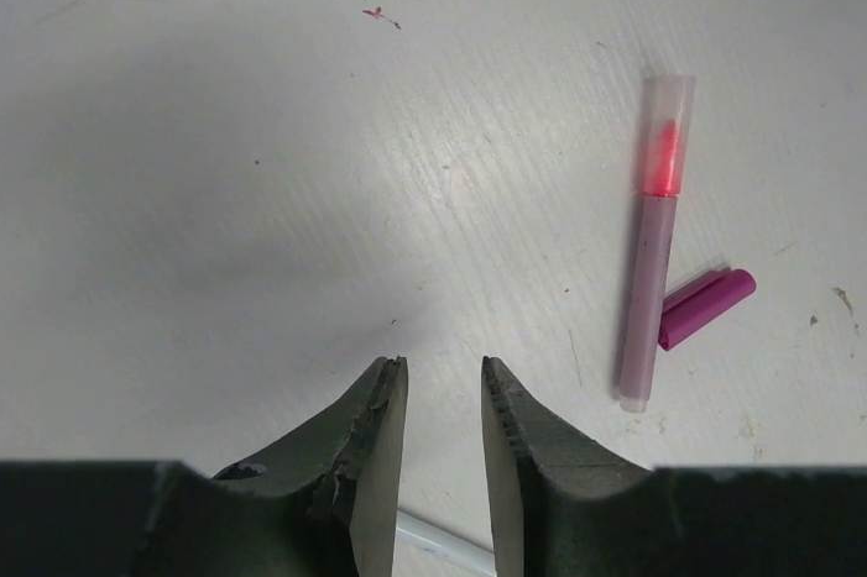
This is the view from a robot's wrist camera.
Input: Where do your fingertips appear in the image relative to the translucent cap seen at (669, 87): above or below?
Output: Below.
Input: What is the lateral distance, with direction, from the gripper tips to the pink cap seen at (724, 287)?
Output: Right: 10.4 cm.
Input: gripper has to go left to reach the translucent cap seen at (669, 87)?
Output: No.
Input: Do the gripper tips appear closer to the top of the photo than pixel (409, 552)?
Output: Yes.
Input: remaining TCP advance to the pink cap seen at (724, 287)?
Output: 4.9 cm.
